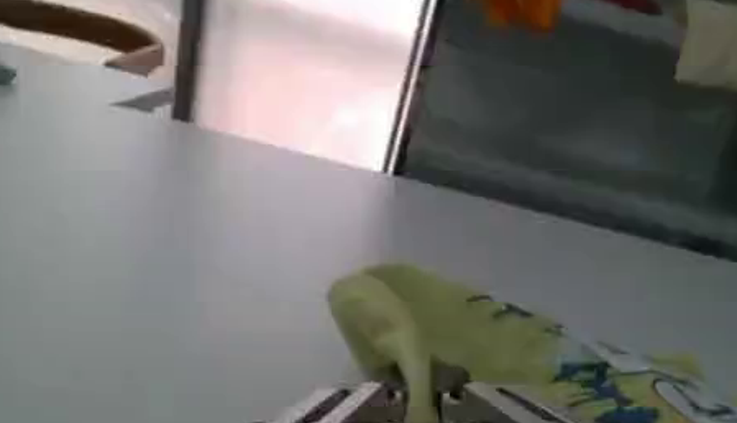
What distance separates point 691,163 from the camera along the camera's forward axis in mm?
1500

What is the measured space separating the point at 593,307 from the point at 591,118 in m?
1.199

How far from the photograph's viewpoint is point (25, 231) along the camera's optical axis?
0.326 metres

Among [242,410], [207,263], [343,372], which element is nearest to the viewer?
[242,410]

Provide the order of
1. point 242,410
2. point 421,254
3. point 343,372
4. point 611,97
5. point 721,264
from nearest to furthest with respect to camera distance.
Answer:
point 242,410
point 343,372
point 421,254
point 721,264
point 611,97

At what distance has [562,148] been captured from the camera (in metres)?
1.508

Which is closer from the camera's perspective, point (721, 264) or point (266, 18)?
point (721, 264)

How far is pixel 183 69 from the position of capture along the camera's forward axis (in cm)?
174.5

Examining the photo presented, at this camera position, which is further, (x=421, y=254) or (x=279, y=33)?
(x=279, y=33)

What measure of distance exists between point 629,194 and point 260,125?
1122mm

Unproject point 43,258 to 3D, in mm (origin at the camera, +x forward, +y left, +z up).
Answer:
(304, 180, -26)

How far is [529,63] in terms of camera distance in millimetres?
1446

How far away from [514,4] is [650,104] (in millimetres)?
640

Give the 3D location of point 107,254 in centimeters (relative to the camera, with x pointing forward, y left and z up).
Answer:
(32.3, 15.4, -2.6)

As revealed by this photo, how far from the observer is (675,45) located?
1.082 metres

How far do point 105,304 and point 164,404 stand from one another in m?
0.081

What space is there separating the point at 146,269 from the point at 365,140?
145.5 cm

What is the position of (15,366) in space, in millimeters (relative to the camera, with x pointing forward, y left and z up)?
(222, 145, -64)

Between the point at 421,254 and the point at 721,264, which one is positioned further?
the point at 721,264

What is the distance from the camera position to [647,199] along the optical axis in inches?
48.28

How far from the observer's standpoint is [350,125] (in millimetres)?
1732

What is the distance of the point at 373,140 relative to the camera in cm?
174.0

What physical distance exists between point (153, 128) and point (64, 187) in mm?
202
